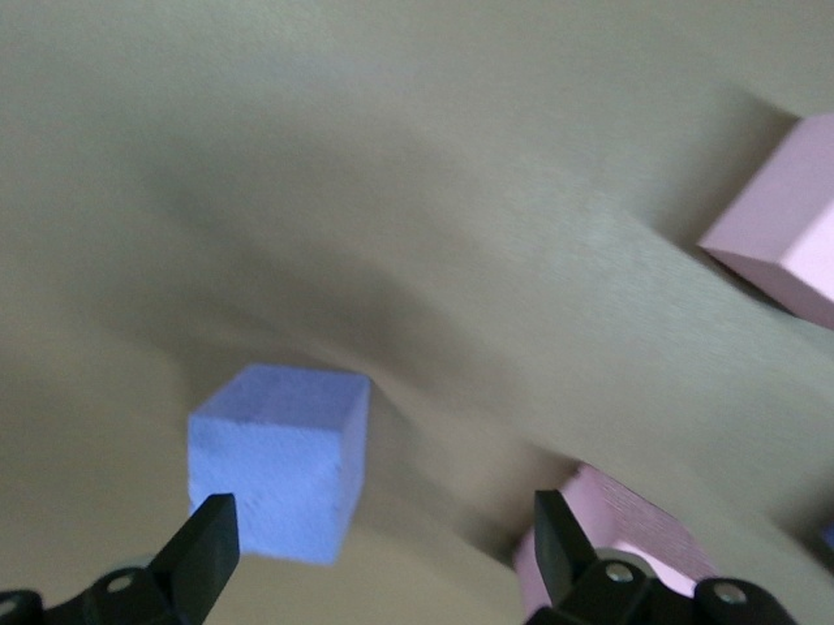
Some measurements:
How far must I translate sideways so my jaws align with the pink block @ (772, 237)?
Right by 13.4 centimetres.
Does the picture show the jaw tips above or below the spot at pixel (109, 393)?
Below.
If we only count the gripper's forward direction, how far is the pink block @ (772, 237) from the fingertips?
1.9 centimetres.
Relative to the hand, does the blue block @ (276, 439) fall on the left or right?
Left.
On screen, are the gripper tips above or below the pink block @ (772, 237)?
Below.
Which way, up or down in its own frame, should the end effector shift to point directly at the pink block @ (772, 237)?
Up.
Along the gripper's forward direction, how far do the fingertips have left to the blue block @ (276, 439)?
2.2 centimetres.
